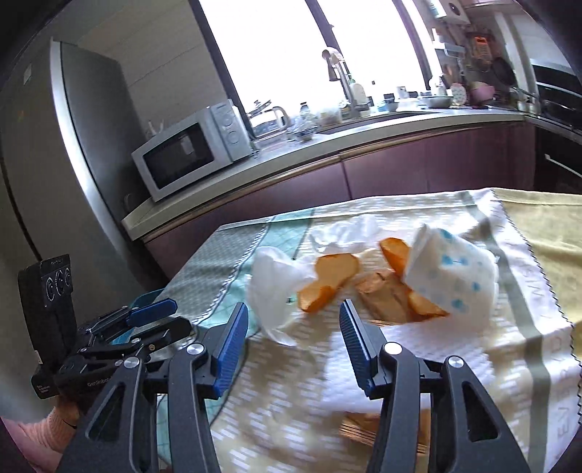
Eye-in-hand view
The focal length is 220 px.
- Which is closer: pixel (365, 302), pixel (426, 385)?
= pixel (426, 385)
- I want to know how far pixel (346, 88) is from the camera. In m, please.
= 0.913
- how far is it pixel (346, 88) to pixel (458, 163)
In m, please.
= 0.672
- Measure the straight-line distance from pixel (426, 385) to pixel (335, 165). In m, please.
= 0.663
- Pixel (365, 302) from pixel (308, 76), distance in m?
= 1.325
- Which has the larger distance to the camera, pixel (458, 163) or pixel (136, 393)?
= pixel (458, 163)
